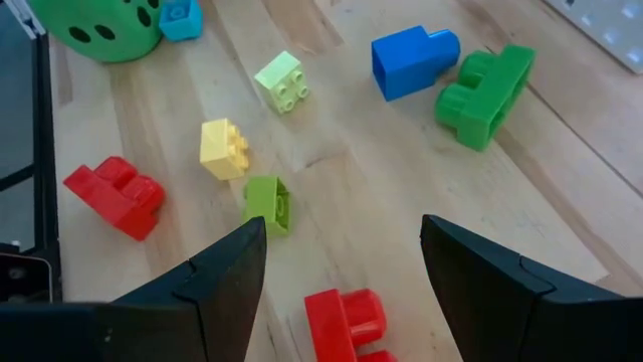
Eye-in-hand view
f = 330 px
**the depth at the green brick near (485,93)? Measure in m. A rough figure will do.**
Relative to the camera, the green brick near (485,93) sits at a depth of 0.20 m.

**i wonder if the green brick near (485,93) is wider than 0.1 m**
No.

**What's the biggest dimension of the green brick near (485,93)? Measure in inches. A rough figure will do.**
The true length of the green brick near (485,93), not its pixel size, is 3 in.

